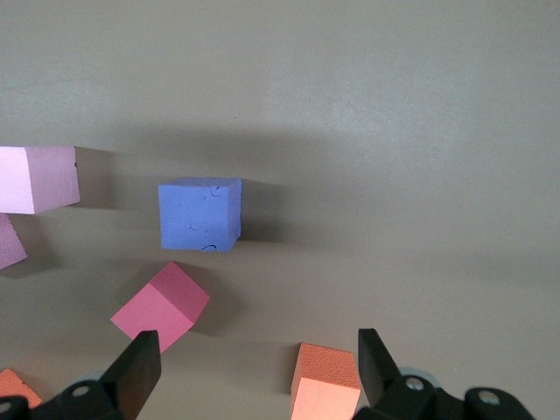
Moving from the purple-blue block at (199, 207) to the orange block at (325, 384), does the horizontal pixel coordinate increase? Yes.
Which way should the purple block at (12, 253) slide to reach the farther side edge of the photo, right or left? Right.
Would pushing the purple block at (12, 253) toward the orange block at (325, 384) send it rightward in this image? Yes.
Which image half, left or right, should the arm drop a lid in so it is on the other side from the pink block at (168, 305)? Right.
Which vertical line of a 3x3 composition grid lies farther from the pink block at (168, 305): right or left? Right.
